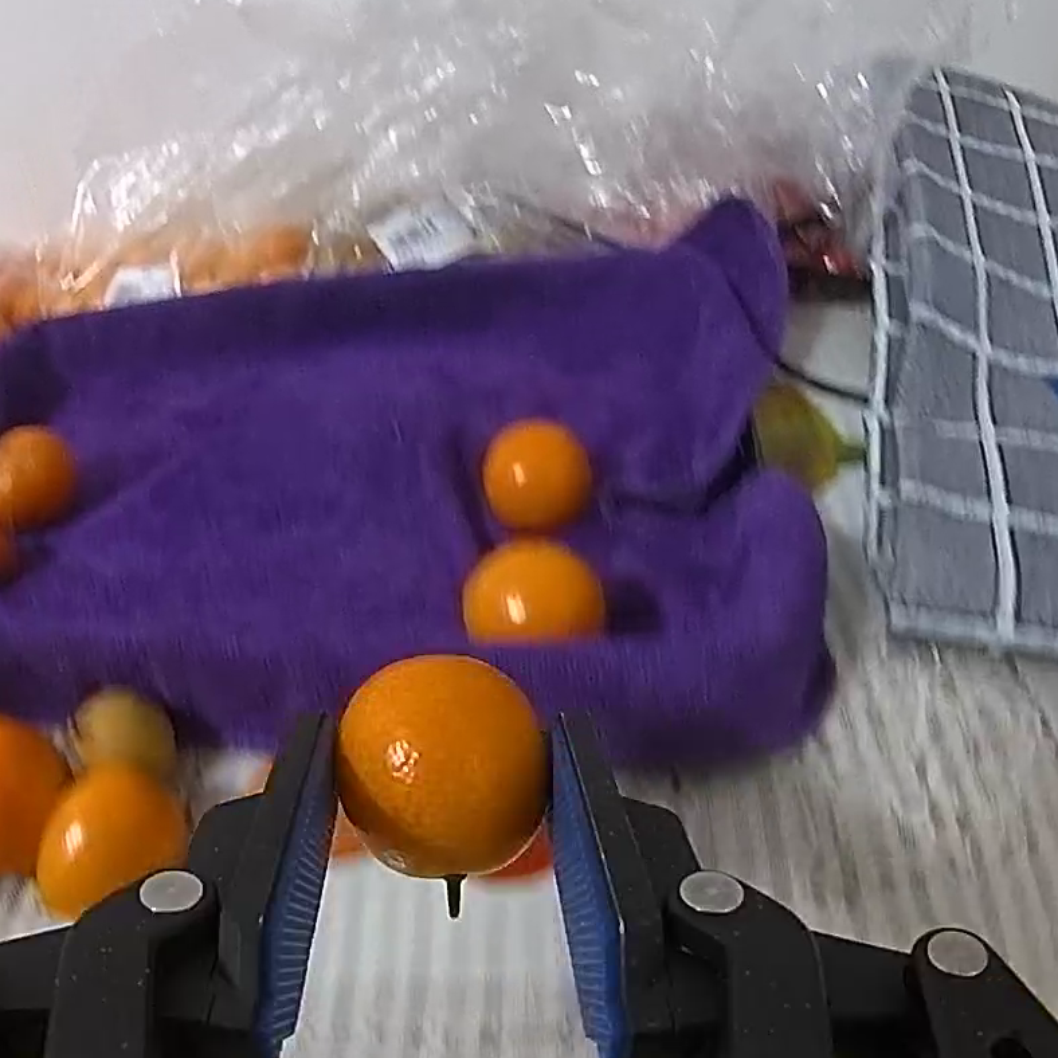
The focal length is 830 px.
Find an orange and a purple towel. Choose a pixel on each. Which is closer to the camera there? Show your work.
Orange: at (442, 778), depth: about 10.4 cm
Purple towel: at (278, 524), depth: about 27.6 cm
Depths: 10.4 < 27.6
Closer to the camera: orange
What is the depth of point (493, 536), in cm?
24.8
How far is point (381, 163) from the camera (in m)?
0.40
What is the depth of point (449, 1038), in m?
0.15
